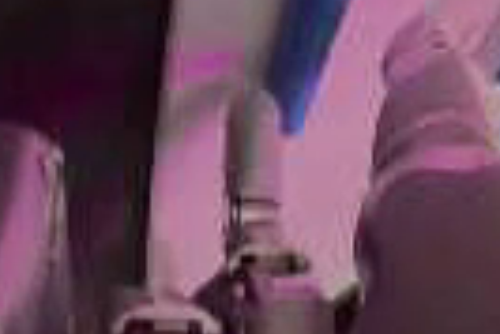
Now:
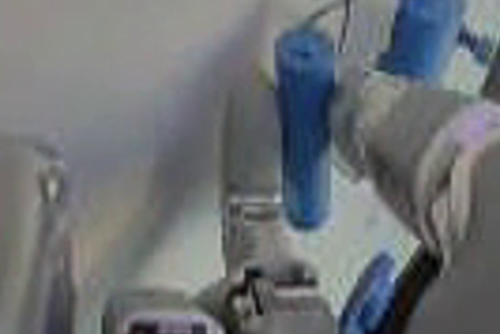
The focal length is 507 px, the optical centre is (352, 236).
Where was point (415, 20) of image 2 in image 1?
out of view
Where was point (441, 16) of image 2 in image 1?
out of view
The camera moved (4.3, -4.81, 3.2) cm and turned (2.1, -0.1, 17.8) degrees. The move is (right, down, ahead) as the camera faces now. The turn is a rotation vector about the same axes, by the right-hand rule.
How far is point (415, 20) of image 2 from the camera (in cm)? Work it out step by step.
Same point in image 1: out of view, so can't triangulate
Estimated depth ~ 14.2 cm
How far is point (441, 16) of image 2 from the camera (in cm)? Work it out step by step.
Same point in image 1: out of view, so can't triangulate
Estimated depth ~ 14.6 cm
